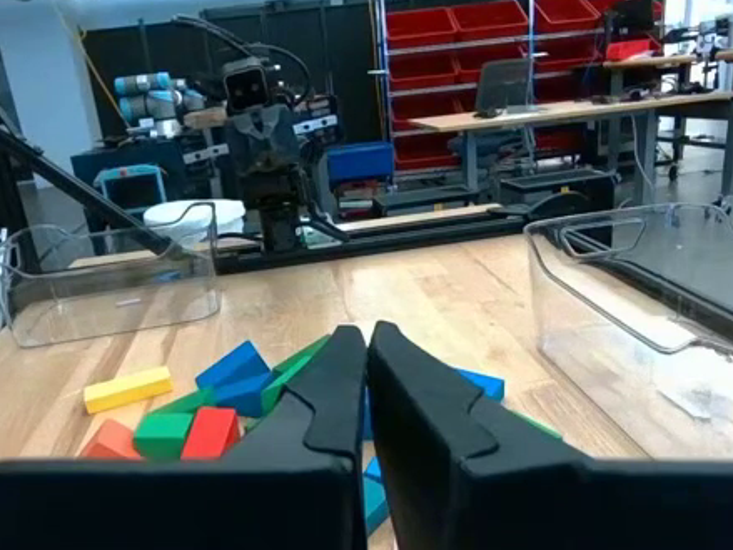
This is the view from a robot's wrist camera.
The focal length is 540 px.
Input: To line the hand up with the cyan block at (241,365), how far left or right, and how far up or down (m)? Leave out the unit. Count left and up as positive.
Output: 0.081, -0.206
Input: Distance the end effector must still advance to draw even with the cyan block at (241,365) (m)? Leave out the unit.
Output: 0.317
